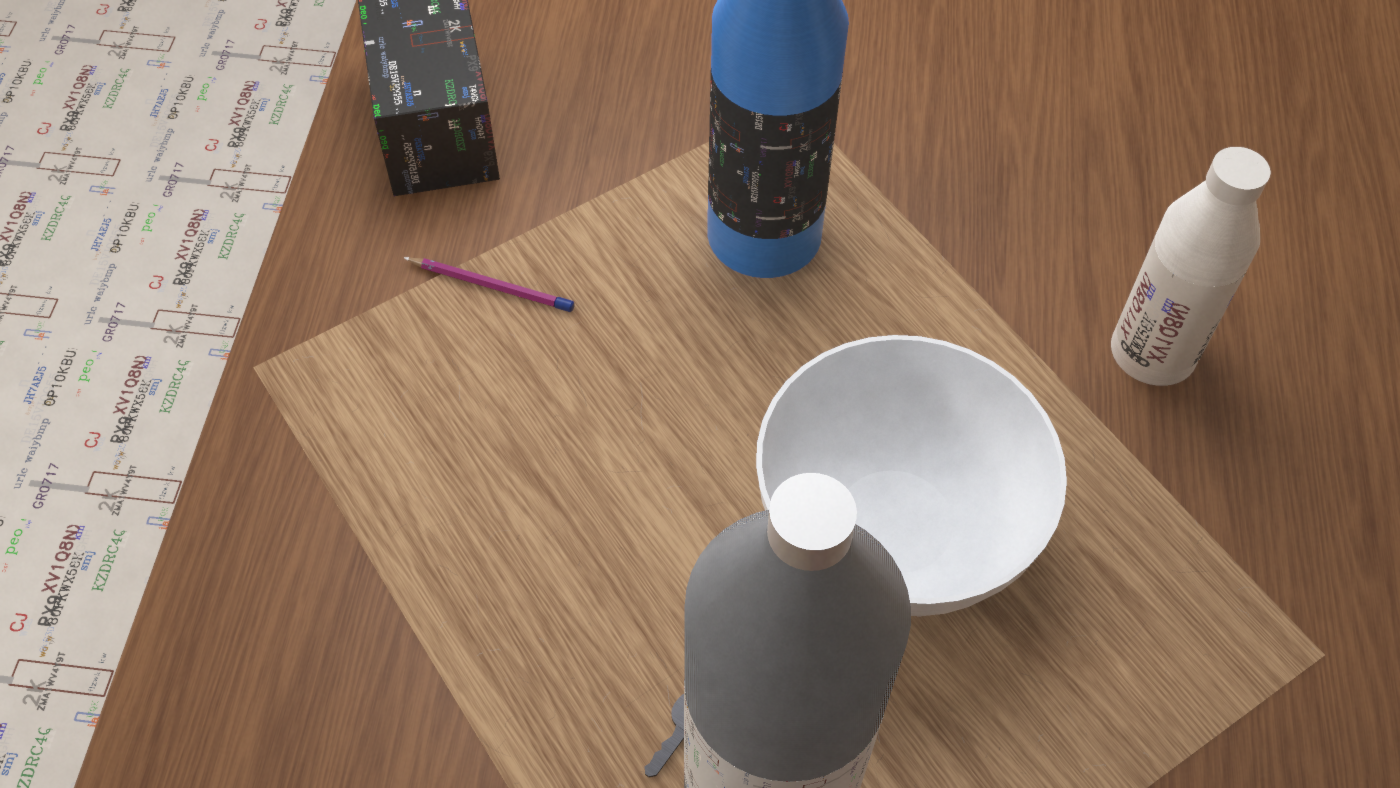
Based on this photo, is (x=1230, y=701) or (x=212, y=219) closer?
(x=1230, y=701)

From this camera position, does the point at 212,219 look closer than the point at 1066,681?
No

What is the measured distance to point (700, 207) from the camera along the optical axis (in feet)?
3.198

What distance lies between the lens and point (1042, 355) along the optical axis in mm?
913

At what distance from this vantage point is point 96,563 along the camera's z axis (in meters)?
1.493

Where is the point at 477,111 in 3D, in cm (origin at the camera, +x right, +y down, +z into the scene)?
(-14.2, -18.0, 92.9)

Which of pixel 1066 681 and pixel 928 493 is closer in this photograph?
pixel 1066 681

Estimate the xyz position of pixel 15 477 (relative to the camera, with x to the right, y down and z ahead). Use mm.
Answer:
(-728, 89, 1547)

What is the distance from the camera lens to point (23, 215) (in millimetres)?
1741

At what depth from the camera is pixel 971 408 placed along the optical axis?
2.777ft

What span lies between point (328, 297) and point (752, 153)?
0.292 meters

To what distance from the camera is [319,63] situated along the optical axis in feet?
6.177

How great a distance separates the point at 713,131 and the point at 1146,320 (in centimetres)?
28.0

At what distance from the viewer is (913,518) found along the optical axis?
84.4 cm

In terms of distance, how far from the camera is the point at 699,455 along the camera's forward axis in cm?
87.1

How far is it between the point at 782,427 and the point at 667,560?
101 mm

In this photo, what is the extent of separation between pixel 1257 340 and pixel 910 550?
27.8 centimetres
